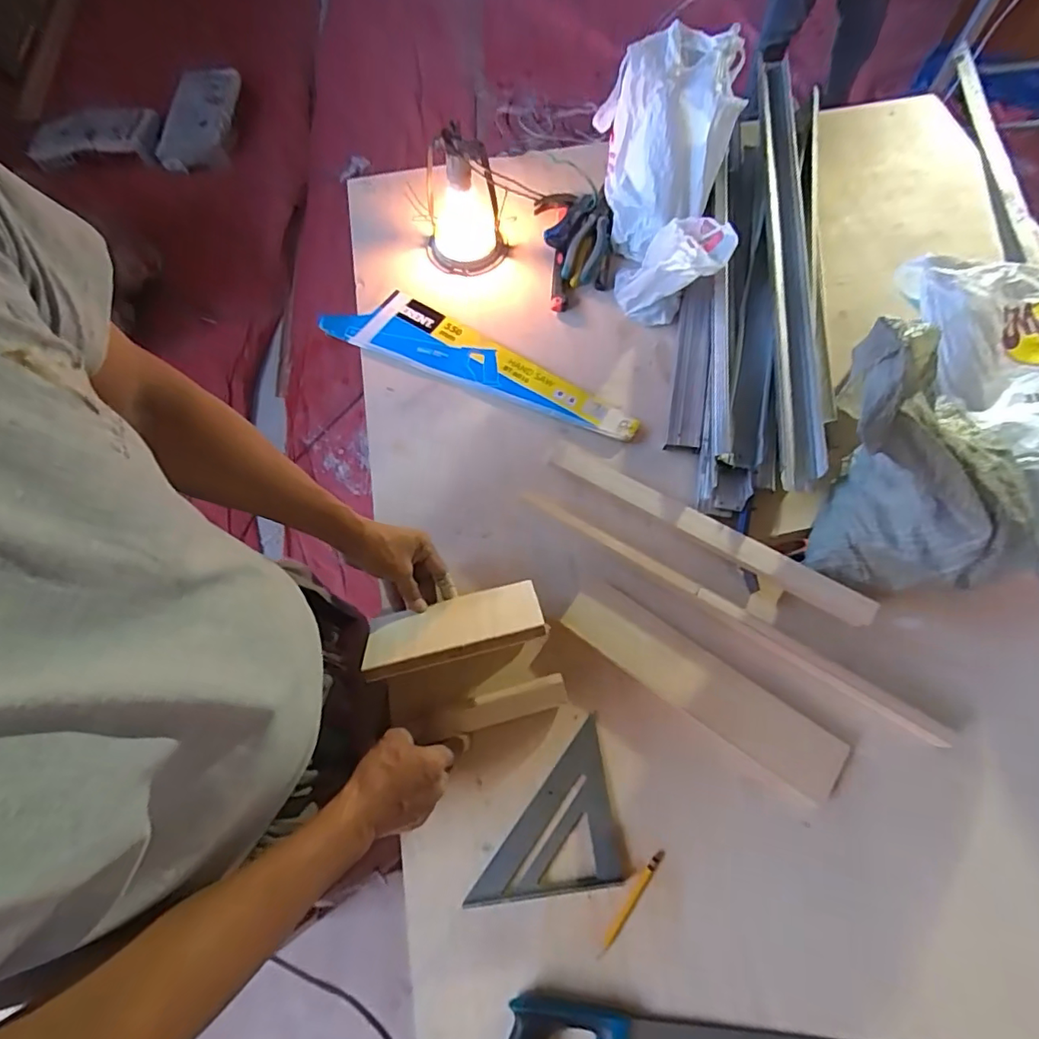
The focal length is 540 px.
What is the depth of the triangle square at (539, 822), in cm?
62.6
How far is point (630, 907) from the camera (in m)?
0.602
